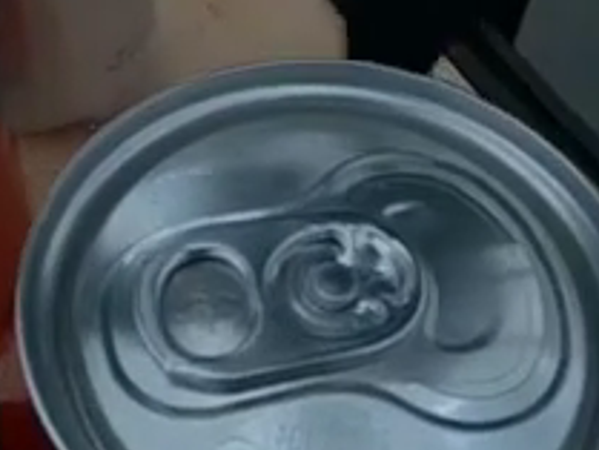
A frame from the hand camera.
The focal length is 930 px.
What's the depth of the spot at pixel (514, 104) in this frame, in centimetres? 26.8 cm
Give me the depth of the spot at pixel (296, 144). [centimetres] 9.2 cm
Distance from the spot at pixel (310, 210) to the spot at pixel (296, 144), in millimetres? 8 mm
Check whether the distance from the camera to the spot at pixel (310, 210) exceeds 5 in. no
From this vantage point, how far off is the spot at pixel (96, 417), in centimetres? 7.8 cm
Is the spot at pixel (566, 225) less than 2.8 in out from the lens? no
